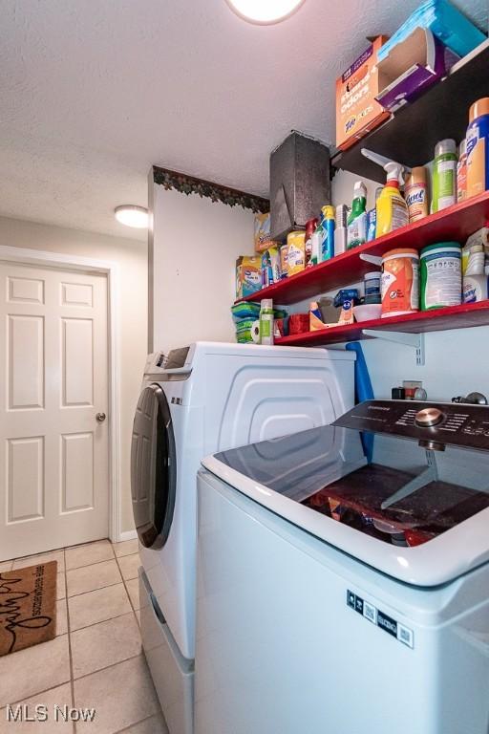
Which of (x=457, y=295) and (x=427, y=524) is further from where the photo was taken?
(x=457, y=295)

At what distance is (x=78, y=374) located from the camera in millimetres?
2871

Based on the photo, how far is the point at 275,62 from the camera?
1.26 metres

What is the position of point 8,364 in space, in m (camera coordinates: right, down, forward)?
(-1.81, -0.02, 2.62)

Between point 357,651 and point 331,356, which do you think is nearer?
point 357,651

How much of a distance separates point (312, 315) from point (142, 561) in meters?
1.35

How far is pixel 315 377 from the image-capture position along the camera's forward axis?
56.6 inches

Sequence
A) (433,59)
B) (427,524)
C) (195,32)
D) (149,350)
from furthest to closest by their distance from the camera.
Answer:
(149,350)
(195,32)
(433,59)
(427,524)

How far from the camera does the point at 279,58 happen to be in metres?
1.25

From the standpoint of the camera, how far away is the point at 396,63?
107 centimetres

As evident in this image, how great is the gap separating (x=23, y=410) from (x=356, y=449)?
2.61 metres

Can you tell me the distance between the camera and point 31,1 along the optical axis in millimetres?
1059

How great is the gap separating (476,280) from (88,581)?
2.77 meters

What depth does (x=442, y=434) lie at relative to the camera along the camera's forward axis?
101 cm

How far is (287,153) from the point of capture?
65.7 inches

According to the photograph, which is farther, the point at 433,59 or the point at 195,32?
the point at 195,32

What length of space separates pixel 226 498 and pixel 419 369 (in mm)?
960

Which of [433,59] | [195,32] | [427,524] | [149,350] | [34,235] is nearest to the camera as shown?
[427,524]

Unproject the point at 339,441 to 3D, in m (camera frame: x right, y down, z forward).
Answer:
(0.33, 0.25, 1.17)

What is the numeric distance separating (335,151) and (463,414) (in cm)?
148

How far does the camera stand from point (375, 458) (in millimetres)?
979

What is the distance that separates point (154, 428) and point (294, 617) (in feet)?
2.72

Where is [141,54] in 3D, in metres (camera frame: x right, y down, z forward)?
(-0.37, -1.13, 1.24)
